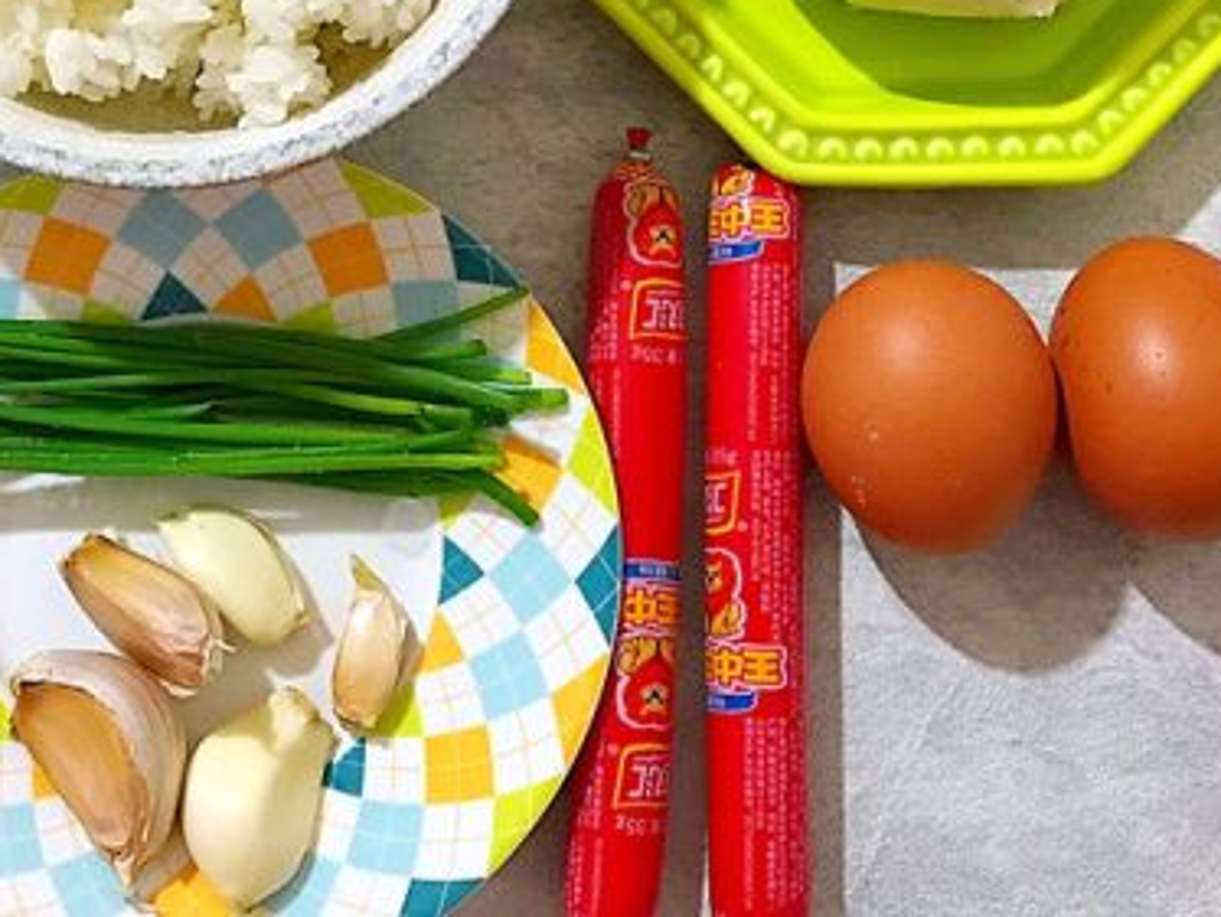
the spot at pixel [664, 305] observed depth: 50.8 cm.
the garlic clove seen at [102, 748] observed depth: 48.2 cm.
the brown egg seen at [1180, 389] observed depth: 48.0 cm.
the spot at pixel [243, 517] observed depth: 49.9 cm.
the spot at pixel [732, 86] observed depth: 51.8 cm.
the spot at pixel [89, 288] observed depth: 49.8 cm.
